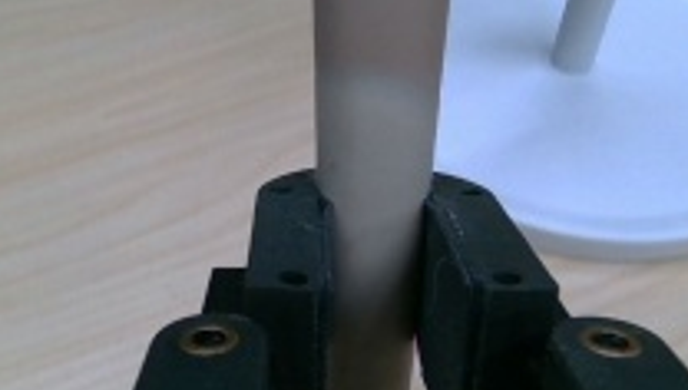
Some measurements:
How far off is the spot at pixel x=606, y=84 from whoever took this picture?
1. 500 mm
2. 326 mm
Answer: 2
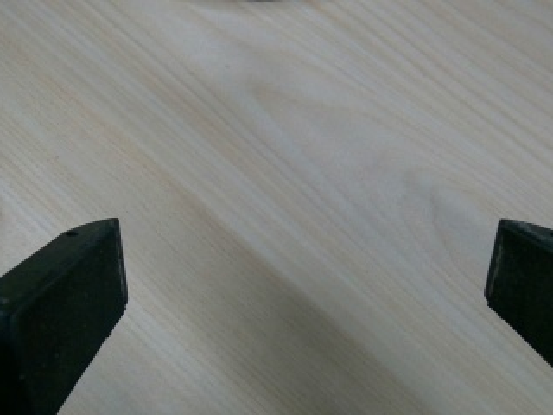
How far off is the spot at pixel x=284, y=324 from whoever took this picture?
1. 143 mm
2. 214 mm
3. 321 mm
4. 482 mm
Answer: 1
